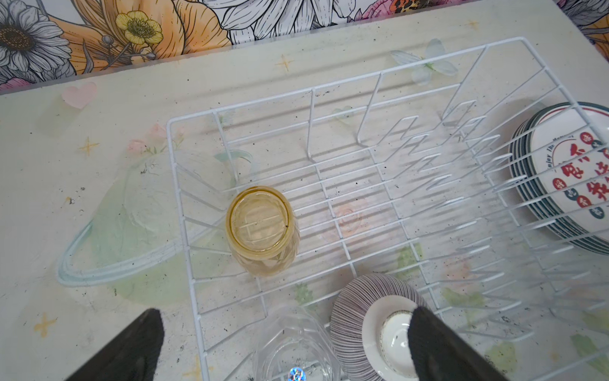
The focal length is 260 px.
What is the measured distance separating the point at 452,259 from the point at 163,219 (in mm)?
383

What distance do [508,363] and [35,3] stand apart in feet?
2.382

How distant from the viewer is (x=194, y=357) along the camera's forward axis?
0.288 meters

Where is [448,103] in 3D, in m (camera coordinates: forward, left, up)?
(0.397, -0.216, 0.123)

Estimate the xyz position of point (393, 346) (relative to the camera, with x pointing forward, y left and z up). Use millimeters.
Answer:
(239, -77, -128)

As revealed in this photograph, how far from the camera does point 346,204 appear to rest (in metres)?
0.362

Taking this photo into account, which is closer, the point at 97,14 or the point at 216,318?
the point at 216,318

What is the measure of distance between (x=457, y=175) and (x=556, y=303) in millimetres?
182

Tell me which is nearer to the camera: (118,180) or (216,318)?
(216,318)

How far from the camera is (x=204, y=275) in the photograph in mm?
314

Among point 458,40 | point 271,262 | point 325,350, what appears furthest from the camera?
point 458,40

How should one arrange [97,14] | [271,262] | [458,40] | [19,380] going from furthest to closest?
[458,40]
[97,14]
[19,380]
[271,262]

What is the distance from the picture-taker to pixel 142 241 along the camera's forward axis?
0.319m

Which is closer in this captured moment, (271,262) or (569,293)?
(271,262)

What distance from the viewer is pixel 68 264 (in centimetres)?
30.1

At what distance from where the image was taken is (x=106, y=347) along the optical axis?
0.233 feet

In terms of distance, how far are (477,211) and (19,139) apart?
0.668 metres

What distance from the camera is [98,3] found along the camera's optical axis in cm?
32.9

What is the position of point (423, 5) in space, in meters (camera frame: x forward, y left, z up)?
(0.529, -0.243, 0.357)

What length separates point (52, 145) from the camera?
1.135 feet

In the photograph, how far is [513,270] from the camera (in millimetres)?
356

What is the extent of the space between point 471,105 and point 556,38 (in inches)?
10.29

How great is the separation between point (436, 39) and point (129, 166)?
0.561 m
